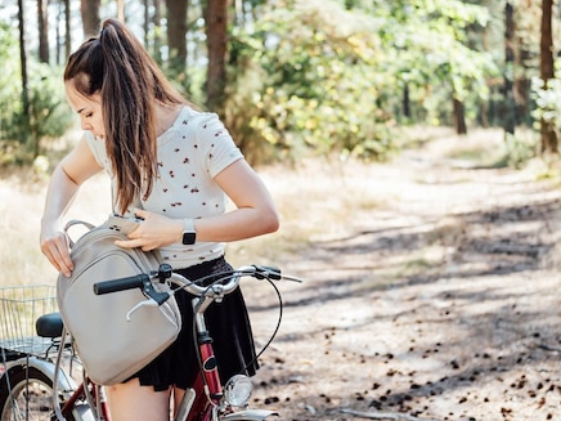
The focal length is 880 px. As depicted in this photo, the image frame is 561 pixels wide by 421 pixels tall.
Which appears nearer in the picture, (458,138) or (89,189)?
(89,189)

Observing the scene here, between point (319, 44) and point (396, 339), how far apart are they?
30.7 feet

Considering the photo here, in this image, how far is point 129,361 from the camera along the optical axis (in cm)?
236

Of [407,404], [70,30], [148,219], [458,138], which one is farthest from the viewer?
[458,138]

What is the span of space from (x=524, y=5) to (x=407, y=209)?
8684mm

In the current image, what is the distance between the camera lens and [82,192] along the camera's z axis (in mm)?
10583

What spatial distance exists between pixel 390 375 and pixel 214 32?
10098mm

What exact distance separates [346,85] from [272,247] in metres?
6.13

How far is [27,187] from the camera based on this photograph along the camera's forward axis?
1069cm

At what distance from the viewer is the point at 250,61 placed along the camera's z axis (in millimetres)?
15267

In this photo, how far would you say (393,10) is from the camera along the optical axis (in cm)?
1623

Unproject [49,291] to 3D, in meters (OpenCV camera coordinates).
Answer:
(-1.72, 0.61, 6.60)

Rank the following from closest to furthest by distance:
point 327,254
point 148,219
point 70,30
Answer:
point 148,219 → point 327,254 → point 70,30

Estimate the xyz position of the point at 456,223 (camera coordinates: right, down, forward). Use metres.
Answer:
(2.39, 0.18, 11.87)

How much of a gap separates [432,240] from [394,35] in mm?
5876

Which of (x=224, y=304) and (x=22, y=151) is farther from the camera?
(x=22, y=151)

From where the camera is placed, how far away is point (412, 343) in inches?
263

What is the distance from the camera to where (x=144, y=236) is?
7.77 ft

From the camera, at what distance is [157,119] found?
8.16 feet

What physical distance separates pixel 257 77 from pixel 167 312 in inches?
516

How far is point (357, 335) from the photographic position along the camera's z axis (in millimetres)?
6961

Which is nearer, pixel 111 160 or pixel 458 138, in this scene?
pixel 111 160

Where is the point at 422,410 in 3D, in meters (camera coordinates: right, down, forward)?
(0.84, 1.19, 5.18)
